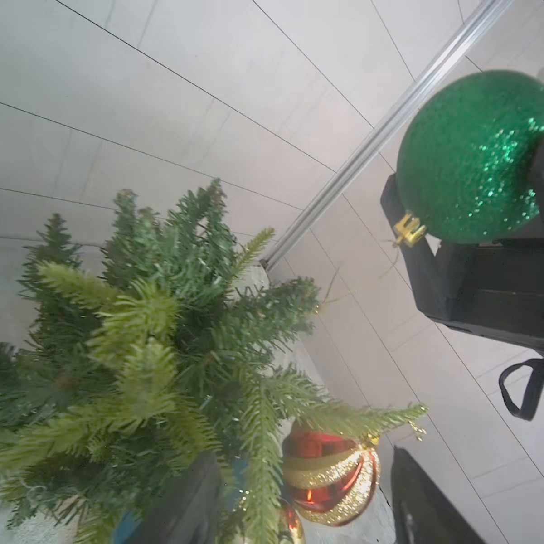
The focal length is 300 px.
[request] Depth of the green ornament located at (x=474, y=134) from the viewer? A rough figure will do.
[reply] Approx. 4 inches
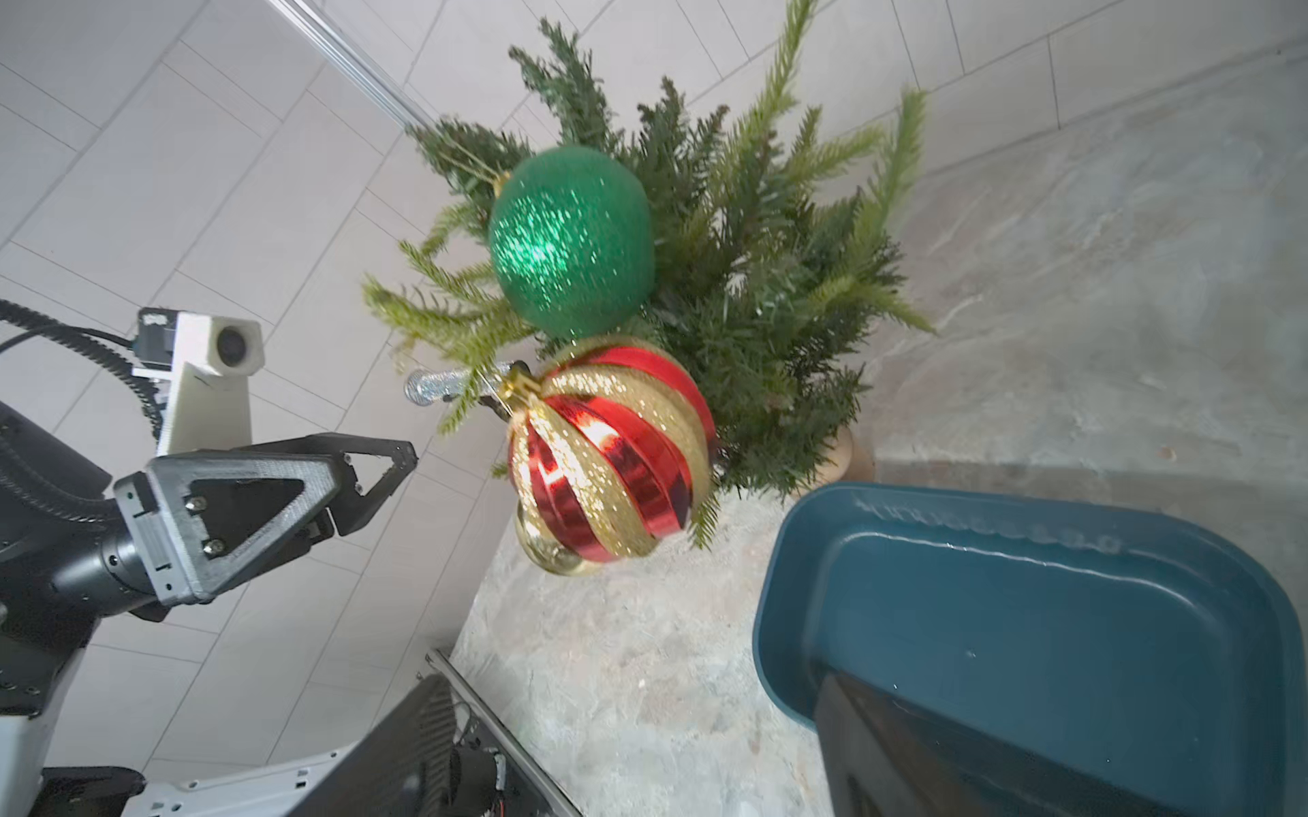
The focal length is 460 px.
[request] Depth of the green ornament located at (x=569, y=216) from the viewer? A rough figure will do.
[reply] Approx. 5 inches
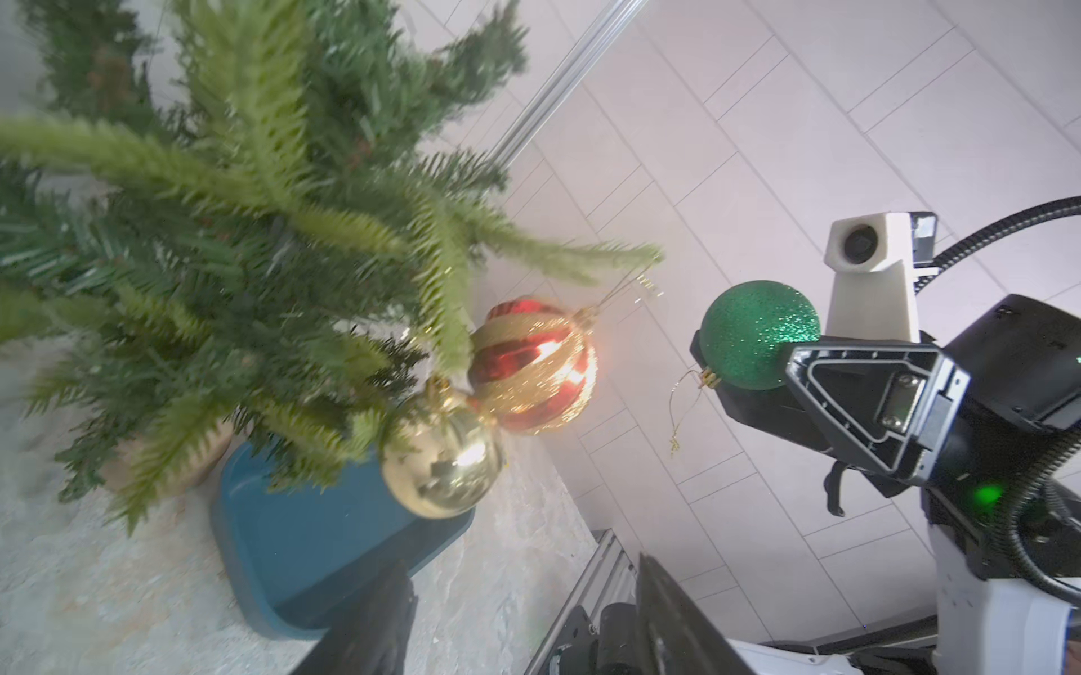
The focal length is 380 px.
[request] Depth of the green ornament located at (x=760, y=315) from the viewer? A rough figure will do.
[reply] Approx. 8 inches
